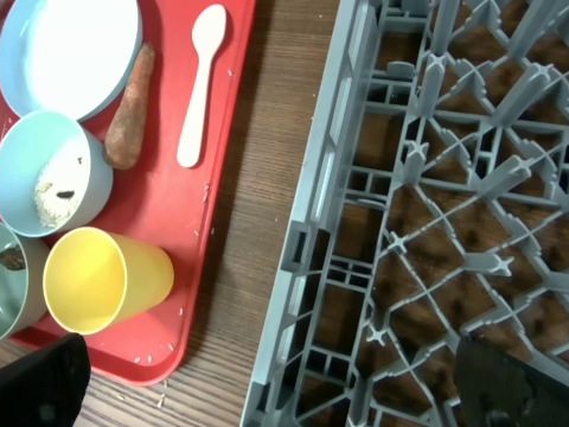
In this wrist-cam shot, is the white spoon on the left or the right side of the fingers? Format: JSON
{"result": "left"}
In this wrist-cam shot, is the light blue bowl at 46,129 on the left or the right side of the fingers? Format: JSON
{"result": "left"}
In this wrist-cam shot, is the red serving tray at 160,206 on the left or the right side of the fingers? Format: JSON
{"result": "left"}
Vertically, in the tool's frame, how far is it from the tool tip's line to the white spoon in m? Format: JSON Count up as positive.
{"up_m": 0.072}
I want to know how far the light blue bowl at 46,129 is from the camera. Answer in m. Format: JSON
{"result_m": 0.372}
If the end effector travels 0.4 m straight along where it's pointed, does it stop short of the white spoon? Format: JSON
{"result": false}
